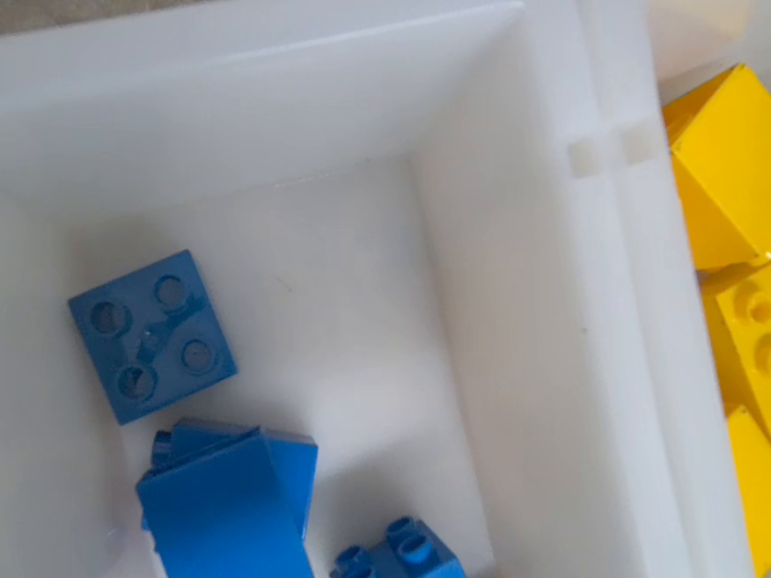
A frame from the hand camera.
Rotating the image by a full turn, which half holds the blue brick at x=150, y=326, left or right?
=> Left
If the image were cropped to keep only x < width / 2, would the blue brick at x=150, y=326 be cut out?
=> No
